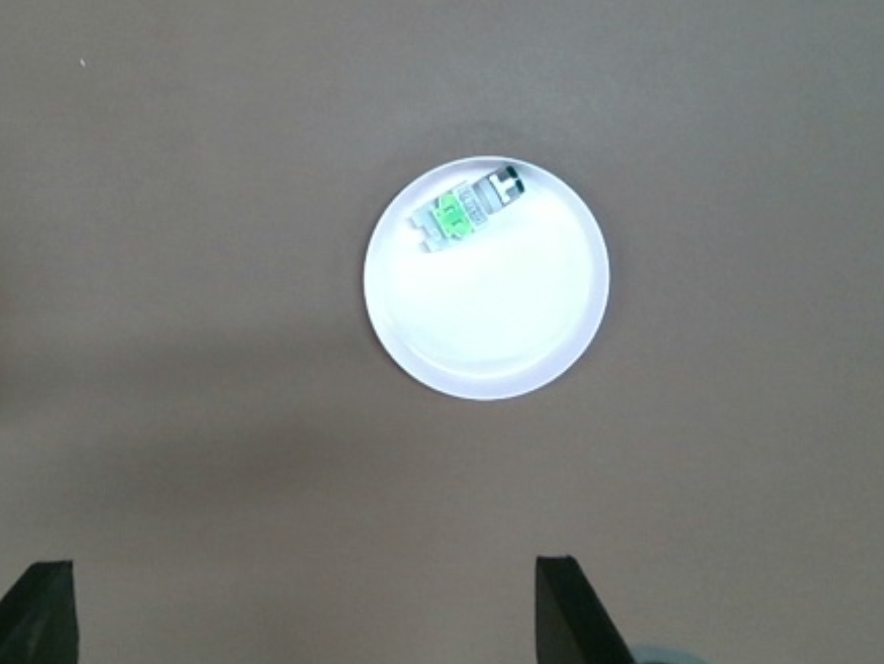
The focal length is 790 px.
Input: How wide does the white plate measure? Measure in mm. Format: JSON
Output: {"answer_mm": 184}
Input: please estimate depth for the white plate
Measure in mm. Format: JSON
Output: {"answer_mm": 609}
